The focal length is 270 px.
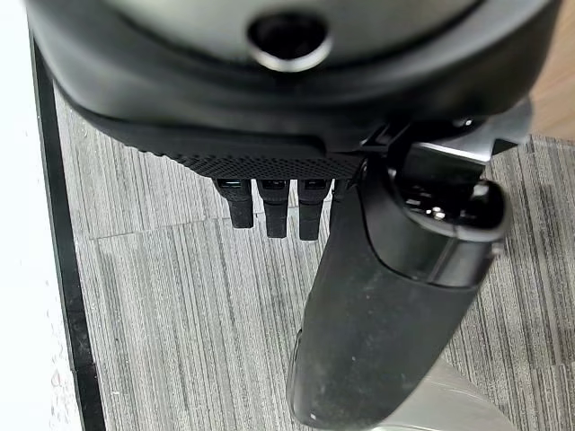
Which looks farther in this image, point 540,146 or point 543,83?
point 540,146

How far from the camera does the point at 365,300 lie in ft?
0.202

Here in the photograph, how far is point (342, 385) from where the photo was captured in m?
0.075

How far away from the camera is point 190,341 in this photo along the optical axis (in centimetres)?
59.4

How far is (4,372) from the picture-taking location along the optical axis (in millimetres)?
446

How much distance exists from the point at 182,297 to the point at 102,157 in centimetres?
36.6

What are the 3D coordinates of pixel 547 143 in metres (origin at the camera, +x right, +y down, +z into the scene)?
(0.533, -0.180, 0.596)

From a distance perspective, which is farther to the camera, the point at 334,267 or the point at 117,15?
the point at 334,267

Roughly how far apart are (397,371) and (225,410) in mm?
656

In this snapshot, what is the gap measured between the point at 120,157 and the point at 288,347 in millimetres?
566

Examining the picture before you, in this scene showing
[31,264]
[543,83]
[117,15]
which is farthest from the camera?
[31,264]

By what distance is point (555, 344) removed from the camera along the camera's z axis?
58.3 centimetres

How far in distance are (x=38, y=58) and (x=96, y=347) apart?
2.185ft

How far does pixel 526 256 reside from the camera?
1.943ft

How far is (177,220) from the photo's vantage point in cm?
61.0

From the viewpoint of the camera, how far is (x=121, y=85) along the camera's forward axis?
4.6 cm

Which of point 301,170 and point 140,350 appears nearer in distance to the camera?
point 301,170

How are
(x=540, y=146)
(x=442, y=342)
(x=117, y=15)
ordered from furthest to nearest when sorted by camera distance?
1. (x=540, y=146)
2. (x=442, y=342)
3. (x=117, y=15)

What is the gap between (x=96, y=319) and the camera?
602 mm

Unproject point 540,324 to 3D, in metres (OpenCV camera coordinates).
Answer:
(0.508, 0.209, 0.585)

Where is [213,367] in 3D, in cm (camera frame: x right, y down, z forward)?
(-18.9, 30.3, 59.0)

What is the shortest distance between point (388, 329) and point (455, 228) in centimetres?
2.7

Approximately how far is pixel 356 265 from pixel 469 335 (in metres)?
0.665
